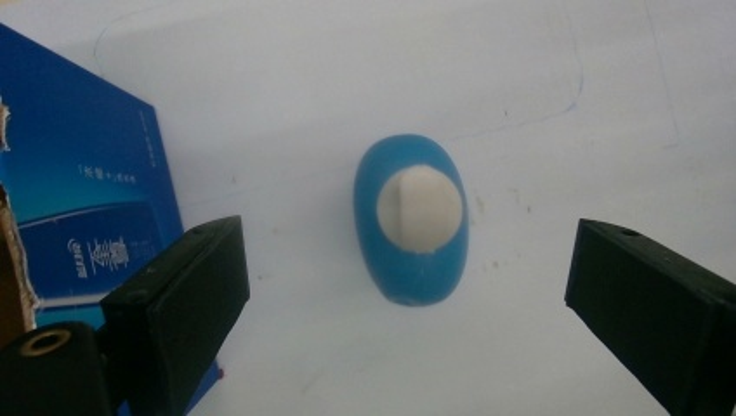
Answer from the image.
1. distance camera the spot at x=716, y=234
Roughly 0.36 m
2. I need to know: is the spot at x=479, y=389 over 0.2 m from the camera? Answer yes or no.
Yes
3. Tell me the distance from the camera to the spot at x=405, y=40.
Roughly 0.35 m
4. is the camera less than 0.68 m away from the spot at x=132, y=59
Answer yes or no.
Yes
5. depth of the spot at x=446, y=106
Roughly 0.35 m
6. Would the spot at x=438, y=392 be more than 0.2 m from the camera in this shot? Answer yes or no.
Yes
